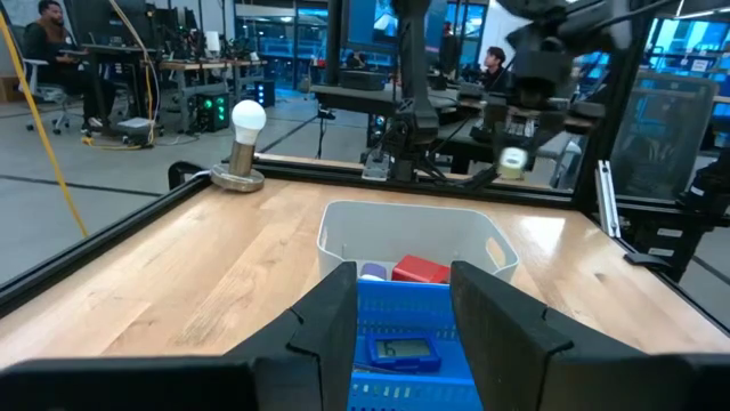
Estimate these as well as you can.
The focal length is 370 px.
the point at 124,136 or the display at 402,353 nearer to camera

The display at 402,353

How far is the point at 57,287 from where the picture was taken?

0.38 meters

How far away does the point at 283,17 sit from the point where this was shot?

4.99 meters

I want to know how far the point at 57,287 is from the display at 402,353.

0.36 meters

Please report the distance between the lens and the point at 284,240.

0.52 meters

